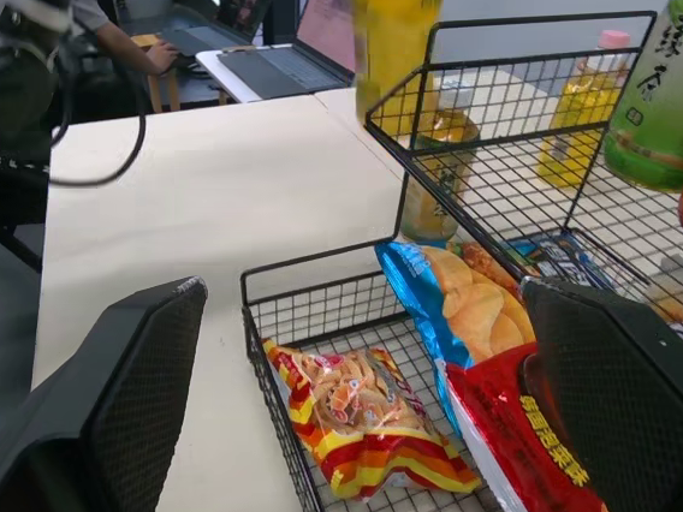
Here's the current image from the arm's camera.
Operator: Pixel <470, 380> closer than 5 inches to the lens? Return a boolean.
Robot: False
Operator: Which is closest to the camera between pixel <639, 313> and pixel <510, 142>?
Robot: Pixel <639, 313>
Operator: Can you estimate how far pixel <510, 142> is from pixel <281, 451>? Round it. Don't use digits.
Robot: Ten inches
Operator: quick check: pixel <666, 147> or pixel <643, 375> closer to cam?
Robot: Pixel <643, 375>
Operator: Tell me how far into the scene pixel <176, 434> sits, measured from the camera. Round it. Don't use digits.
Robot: Three inches
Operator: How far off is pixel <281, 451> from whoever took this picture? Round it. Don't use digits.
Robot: Twelve inches
